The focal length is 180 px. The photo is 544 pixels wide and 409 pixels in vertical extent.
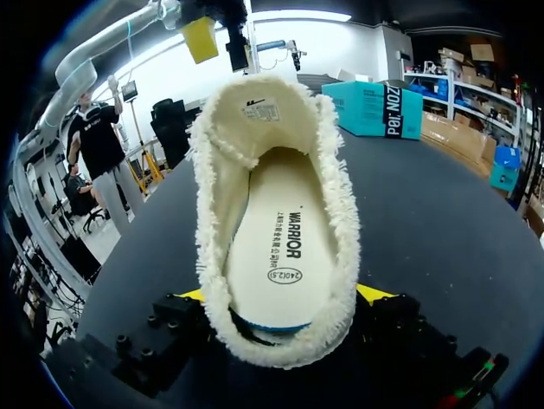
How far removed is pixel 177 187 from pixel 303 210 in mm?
255

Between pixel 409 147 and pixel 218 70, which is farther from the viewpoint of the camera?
pixel 218 70

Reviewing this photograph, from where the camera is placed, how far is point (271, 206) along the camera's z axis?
12.5 centimetres

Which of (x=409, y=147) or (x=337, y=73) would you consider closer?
(x=409, y=147)

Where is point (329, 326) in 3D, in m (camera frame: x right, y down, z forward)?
(0.019, 0.040, 0.049)

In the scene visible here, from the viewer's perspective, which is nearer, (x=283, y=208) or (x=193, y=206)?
(x=283, y=208)

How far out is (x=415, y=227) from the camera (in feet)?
0.441

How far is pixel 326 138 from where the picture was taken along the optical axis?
9.3 cm

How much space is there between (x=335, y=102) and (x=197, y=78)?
10.124 ft

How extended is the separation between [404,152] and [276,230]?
360 millimetres

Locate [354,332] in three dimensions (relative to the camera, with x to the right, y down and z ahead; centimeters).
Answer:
(4.4, 6.9, 7.3)

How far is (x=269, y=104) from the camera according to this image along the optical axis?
110 millimetres

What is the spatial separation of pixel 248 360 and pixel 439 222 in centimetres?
21.0

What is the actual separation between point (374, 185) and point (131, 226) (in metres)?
0.346

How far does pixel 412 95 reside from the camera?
0.308 m

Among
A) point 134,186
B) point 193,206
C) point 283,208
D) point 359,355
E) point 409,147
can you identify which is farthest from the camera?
point 134,186

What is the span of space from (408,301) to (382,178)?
0.202 meters

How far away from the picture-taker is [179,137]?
5.558ft

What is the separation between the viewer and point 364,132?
39.0 centimetres

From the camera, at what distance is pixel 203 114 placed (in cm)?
9.8

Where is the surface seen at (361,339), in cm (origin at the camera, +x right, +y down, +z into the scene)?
(4.4, 6.7, 6.4)

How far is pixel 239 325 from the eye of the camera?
0.062 meters

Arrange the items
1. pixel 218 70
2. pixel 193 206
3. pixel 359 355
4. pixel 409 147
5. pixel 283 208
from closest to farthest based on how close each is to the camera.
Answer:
1. pixel 359 355
2. pixel 283 208
3. pixel 193 206
4. pixel 409 147
5. pixel 218 70
